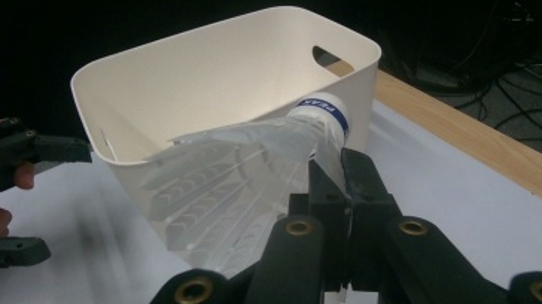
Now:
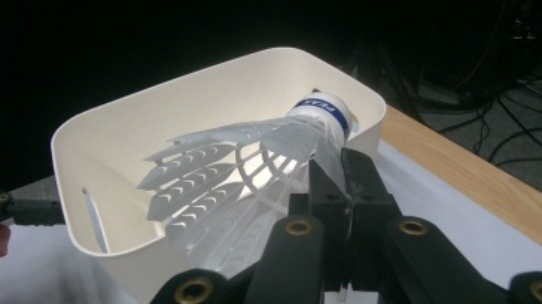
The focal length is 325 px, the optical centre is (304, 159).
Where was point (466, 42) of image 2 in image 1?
[465, 23]
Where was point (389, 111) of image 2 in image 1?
[385, 76]
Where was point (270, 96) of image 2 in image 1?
[272, 56]
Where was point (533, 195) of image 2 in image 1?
[522, 150]
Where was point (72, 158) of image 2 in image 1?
[89, 102]
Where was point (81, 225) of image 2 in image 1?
[103, 149]
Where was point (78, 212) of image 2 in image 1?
[99, 140]
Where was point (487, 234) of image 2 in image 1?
[477, 180]
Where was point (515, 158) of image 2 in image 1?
hidden
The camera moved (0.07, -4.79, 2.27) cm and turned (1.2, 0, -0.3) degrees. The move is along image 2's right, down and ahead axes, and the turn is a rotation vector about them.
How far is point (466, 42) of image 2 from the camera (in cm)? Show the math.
Match in image 1: (465, 23)
Lens distortion: small
Without the rotation = (465, 23) rotated by (-1.2, 0, 0.3) degrees = (464, 32)
Parallax in y = 32 - 42 = -10 px
Pixels from centre = 32 - 159 = -127 px
Depth = (focal length * move down - pixels from centre * move ahead) / parallax = (325 * (-4.79) - (-127) * 2.27) / (-10) = (-1556.75 - (-288.29)) / (-10) = -1268.46 / (-10) = 126.8 cm
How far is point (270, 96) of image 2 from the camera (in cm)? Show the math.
Match in image 1: (272, 56)
Lens distortion: small
Without the rotation = (272, 56) rotated by (-1.2, 0, 0.3) degrees = (273, 63)
Parallax in y = 63 - 96 = -33 px
Pixels from centre = 63 - 159 = -96 px
Depth = (focal length * move down - pixels from centre * move ahead) / parallax = (325 * (-4.79) - (-96) * 2.27) / (-33) = (-1556.75 - (-217.92)) / (-33) = -1338.83 / (-33) = 40.6 cm
